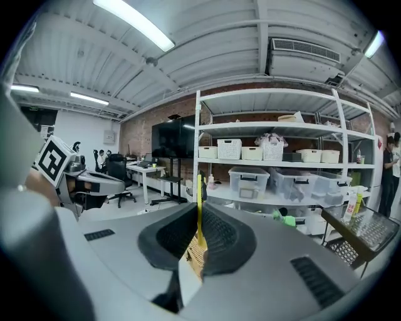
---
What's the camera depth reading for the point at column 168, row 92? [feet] 7.1 ft
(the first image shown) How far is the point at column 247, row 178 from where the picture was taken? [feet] 3.0 ft
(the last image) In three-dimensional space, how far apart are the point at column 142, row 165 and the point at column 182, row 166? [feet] 3.1 ft
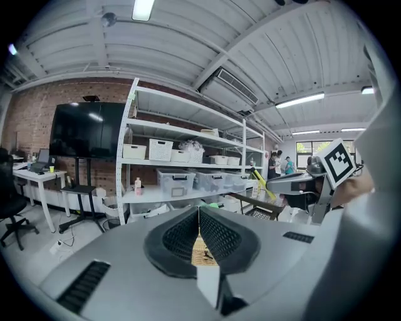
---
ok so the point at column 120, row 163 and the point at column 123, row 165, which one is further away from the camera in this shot the point at column 123, row 165
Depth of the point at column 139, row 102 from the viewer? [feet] 3.7 ft
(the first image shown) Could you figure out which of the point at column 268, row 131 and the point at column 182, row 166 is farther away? the point at column 182, row 166
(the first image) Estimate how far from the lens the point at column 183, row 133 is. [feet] 5.1 ft
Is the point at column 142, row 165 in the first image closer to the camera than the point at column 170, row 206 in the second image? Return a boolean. false
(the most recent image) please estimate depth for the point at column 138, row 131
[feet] 3.9 ft
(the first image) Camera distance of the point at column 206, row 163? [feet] 6.1 ft
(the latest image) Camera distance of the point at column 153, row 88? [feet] 4.8 ft
